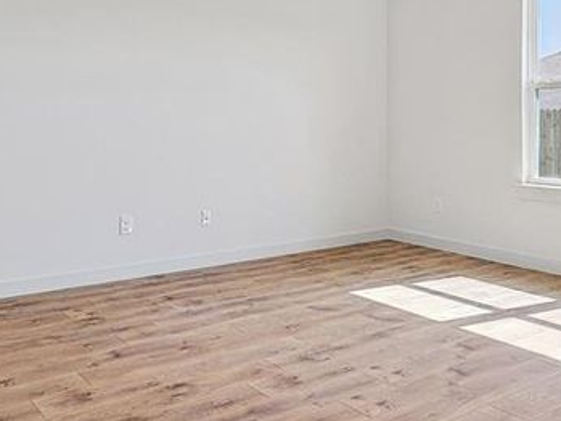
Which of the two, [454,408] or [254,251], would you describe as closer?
[454,408]

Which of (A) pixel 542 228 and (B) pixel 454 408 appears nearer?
(B) pixel 454 408

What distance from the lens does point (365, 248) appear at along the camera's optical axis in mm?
5915

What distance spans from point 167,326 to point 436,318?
148cm

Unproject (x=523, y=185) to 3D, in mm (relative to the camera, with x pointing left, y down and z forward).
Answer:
(-1849, -191, 5006)

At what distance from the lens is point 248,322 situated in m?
3.95

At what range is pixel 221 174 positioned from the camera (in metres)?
5.27

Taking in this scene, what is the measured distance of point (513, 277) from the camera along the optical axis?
15.7 ft

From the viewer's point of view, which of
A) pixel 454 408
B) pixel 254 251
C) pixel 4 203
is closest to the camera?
pixel 454 408

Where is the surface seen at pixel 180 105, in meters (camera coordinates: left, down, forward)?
(0.72, -0.79, 5.05)

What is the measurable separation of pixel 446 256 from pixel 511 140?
110cm

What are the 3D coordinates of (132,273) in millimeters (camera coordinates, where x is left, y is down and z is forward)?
(1001, 411, 4976)

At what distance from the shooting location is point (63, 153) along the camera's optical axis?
4.65m

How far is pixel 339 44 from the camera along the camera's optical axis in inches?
228

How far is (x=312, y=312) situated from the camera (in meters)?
4.09

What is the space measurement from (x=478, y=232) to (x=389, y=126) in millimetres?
1337

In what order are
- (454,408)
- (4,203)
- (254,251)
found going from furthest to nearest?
(254,251) → (4,203) → (454,408)

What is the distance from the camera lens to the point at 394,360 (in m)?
3.29

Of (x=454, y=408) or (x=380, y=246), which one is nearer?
(x=454, y=408)

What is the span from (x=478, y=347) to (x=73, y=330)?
83.9 inches

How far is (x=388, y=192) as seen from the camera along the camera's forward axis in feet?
20.5

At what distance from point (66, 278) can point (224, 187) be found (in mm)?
1272

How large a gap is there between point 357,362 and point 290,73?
2925mm
